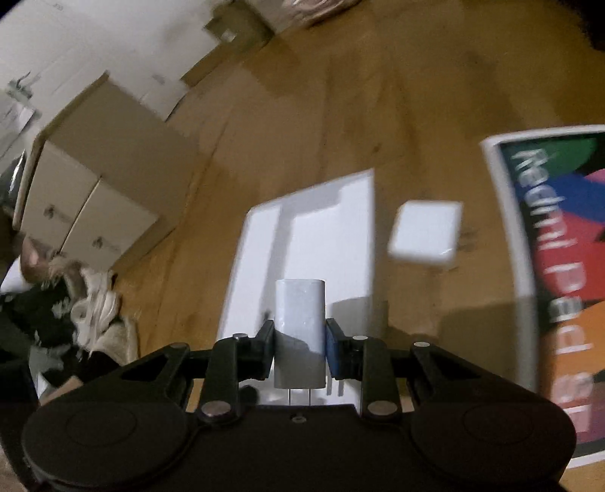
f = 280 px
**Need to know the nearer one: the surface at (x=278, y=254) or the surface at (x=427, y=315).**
surface at (x=427, y=315)

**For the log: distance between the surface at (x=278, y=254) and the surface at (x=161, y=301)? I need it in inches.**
11.3

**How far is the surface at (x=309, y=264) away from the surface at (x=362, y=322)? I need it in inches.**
3.7

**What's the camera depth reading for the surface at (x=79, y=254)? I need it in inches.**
20.5

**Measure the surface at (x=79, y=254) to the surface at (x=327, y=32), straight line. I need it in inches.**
34.3

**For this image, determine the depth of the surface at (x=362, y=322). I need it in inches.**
8.1

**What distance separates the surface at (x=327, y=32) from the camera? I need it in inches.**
23.7

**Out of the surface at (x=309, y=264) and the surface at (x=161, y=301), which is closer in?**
surface at (x=309, y=264)

